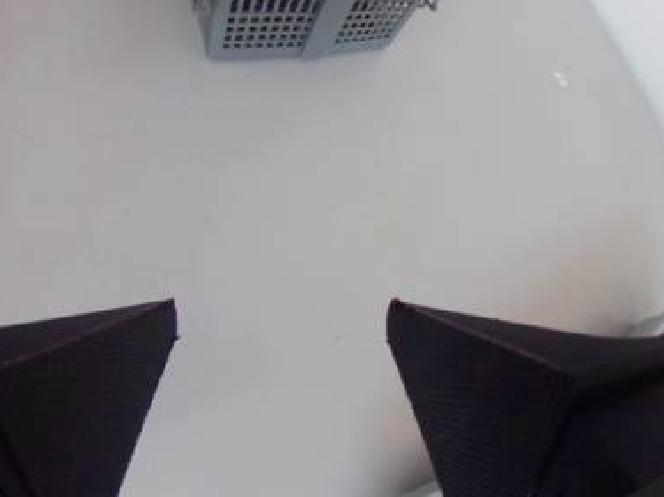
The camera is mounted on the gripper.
What's the depth of the surface at (x=340, y=370) in this frame?
8.8 inches

What's the depth of the surface at (x=305, y=223) in this frame?
9.2 inches

What's the depth of the surface at (x=346, y=480) in this frame?
8.3 inches

What's the depth of the surface at (x=154, y=209) in this frame?
8.1 inches

